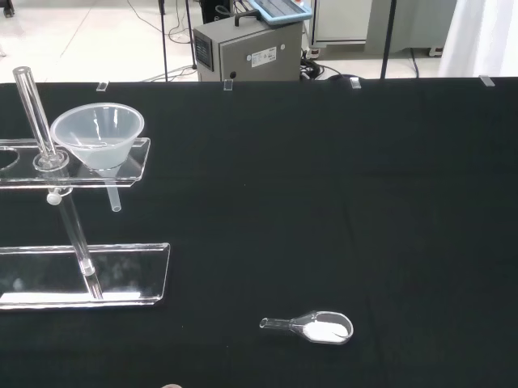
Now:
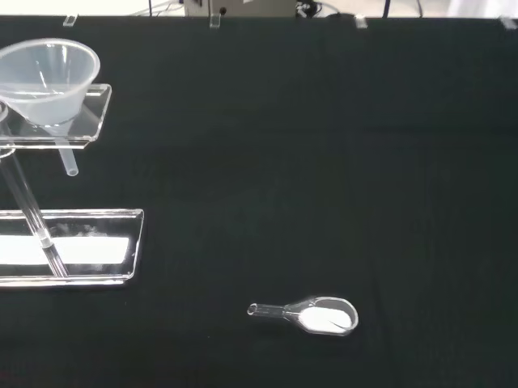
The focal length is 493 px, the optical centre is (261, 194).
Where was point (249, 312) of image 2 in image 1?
[261, 325]
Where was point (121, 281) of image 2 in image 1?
[152, 302]
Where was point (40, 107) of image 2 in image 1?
[96, 155]
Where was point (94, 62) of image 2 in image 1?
[139, 121]
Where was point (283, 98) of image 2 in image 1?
[288, 149]
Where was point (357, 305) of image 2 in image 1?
[352, 319]
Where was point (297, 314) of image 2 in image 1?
[302, 326]
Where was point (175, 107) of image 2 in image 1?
[194, 158]
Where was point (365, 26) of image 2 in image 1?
[360, 87]
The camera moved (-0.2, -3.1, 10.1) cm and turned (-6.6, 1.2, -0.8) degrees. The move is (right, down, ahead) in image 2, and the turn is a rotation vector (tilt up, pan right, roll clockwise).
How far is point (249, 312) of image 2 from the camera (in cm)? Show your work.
Match in image 1: (261, 325)
Lens distortion: small
With the camera's turn undone = (261, 325) rotated by (6.6, -1.2, 0.8) degrees = (249, 266)
Parallax in y = 266 − 312 = -46 px
Pixels from centre = 266 − 194 = 72 px
Depth = (focal length × move down − pixels from centre × move ahead) / parallax = (493 × (-3.1) − 72 × 10.1) / (-46) = (-1528.3 − 727.2) / (-46) = -2255.5 / (-46) = 49.0 cm
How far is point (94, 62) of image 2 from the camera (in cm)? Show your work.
Match in image 1: (139, 121)
Lens distortion: small
With the camera's turn undone = (139, 121) rotated by (6.6, -1.2, 0.8) degrees = (126, 59)
Parallax in x = 126 − 94 = 32 px
Pixels from centre = 126 − 261 = -135 px
Depth = (focal length × move right − pixels from centre × move ahead) / parallax = (493 × (-0.2) − (-135) × 10.1) / 32 = (-98.6 − (-1363.5)) / 32 = 1264.9 / 32 = 39.5 cm
